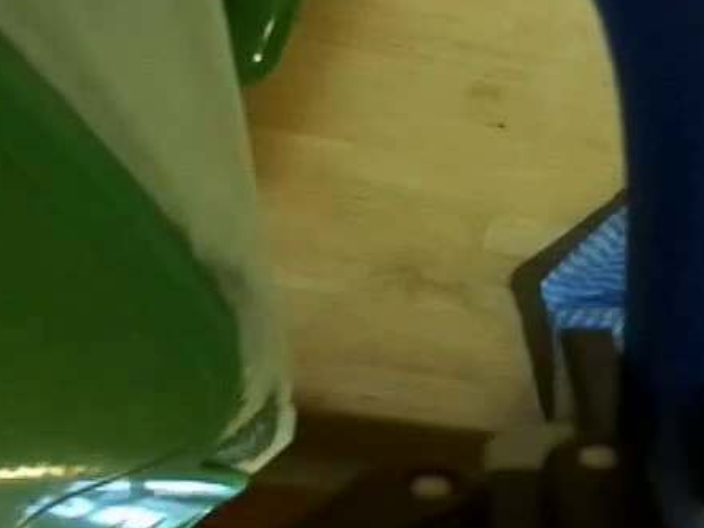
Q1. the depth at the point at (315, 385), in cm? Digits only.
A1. 60.2

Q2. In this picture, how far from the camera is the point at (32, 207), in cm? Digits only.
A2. 22.6

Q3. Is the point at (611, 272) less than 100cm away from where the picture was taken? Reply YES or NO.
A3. YES

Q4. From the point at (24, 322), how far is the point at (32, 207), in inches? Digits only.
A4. 1.1

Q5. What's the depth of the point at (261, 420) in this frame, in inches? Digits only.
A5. 10.8

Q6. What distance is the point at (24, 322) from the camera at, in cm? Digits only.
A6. 24.3

